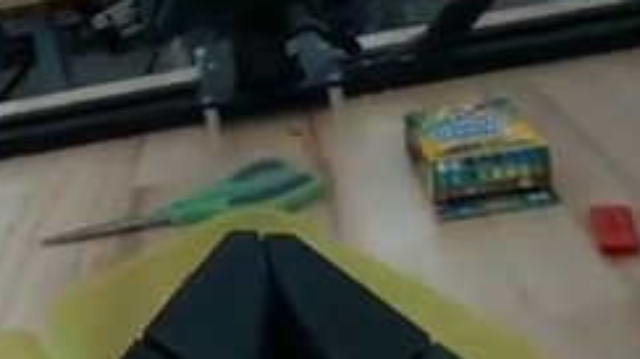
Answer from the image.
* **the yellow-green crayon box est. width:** 7.7cm
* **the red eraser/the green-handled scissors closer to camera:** The red eraser
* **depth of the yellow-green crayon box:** 52.1cm
